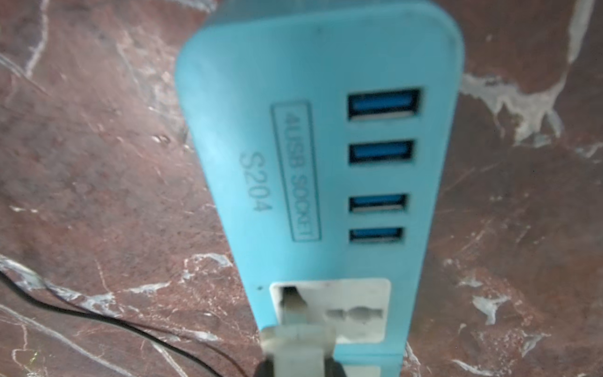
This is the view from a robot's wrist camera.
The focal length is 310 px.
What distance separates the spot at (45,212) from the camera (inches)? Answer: approximately 4.6 inches
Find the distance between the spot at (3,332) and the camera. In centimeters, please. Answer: approximately 17.6 centimeters
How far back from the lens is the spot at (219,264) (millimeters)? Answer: approximately 133 millimeters
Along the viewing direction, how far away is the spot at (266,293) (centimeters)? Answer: approximately 8.9 centimeters
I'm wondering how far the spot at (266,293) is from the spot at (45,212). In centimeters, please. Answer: approximately 9.4 centimeters
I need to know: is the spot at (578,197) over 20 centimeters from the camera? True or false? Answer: false
